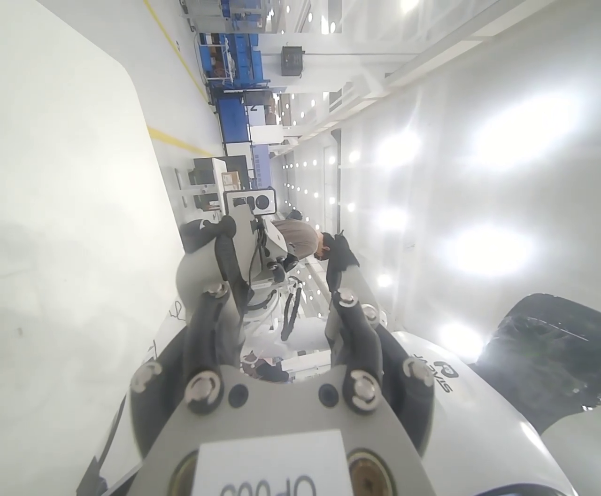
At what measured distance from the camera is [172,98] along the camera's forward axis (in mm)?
2757

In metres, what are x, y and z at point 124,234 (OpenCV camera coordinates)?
(-0.282, -0.021, 0.358)

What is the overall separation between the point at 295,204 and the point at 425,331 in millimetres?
5672

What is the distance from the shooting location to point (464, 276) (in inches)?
117.22

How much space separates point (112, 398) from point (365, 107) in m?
5.772

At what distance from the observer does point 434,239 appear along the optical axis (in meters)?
3.358

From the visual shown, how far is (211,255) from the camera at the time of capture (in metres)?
0.113

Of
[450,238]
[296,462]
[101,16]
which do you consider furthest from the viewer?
[450,238]

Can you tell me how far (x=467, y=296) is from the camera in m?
3.023

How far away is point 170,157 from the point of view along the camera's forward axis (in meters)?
2.455

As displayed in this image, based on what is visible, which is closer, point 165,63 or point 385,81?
point 165,63

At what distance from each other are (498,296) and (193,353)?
3.672m

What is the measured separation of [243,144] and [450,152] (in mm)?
5045

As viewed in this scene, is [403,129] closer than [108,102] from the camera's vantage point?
No

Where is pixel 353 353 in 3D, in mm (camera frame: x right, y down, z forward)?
(24, 39, 77)

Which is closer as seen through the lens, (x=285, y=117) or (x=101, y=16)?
(x=101, y=16)

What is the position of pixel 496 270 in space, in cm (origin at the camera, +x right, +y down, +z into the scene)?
(244.5, 28.3, 246.5)

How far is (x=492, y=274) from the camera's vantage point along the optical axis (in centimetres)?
253.2

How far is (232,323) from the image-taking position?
9.8 centimetres

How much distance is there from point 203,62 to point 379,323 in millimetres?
6778

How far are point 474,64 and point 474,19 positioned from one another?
54.5cm

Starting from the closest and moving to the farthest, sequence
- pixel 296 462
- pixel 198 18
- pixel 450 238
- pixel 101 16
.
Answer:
pixel 296 462, pixel 101 16, pixel 450 238, pixel 198 18

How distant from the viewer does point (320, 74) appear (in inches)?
179.21
